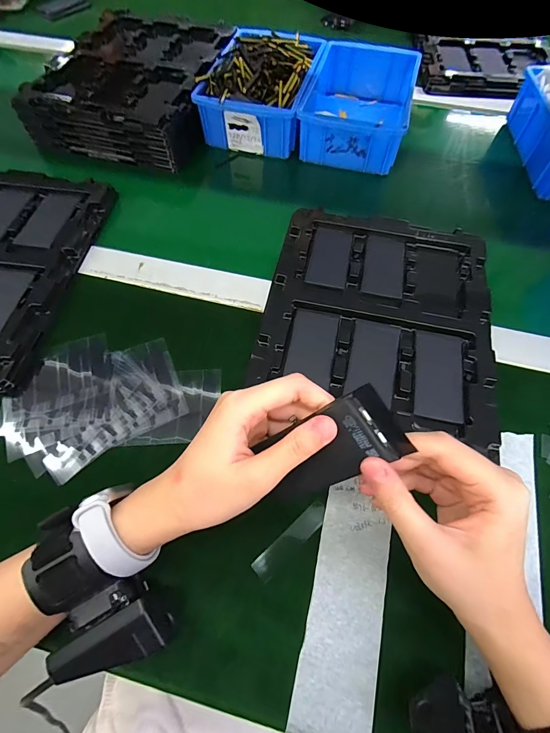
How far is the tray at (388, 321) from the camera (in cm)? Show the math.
Endpoints: (248, 364), (500, 436)
Real size ≈ 26.9 cm
Size in the image = √((500 - 248)² + (436 - 364)²) = 262 px
Focal length ≈ 350 px
Depth = focal length · real size / size in the image = 350 · 26.9 / 262 = 35.9 cm
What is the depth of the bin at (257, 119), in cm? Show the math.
Endpoints: (269, 29), (233, 151)
Real size ≈ 18.2 cm
Size in the image = √((269 - 233)² + (151 - 29)²) = 127 px
Depth = focal length · real size / size in the image = 350 · 18.2 / 127 = 50.2 cm
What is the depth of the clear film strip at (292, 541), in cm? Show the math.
Endpoints: (256, 576), (325, 507)
Real size ≈ 7.3 cm
Size in the image = √((325 - 256)² + (576 - 507)²) = 98 px
Depth = focal length · real size / size in the image = 350 · 7.3 / 98 = 26.1 cm
